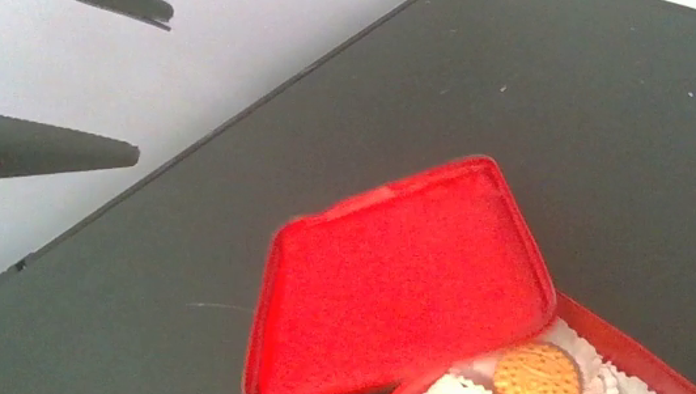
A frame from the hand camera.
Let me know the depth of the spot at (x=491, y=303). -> ~13.7 inches
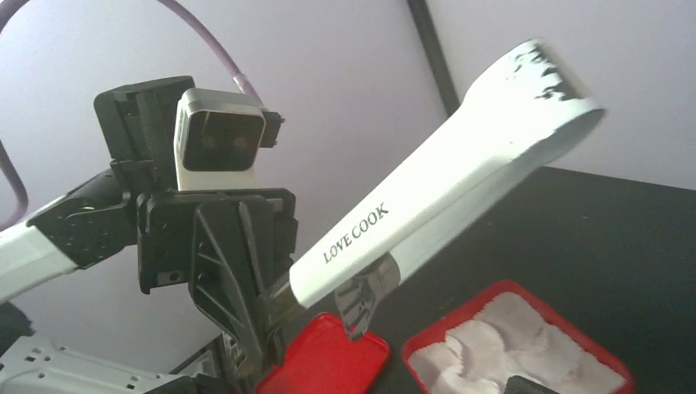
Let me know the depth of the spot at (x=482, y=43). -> ~28.4 inches
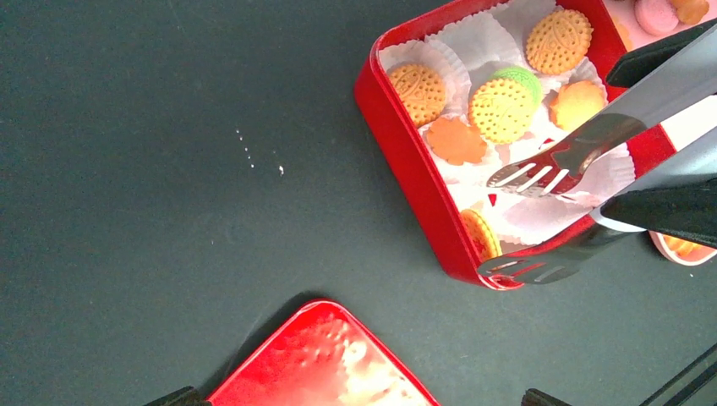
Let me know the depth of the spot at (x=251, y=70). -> ~10.5 inches
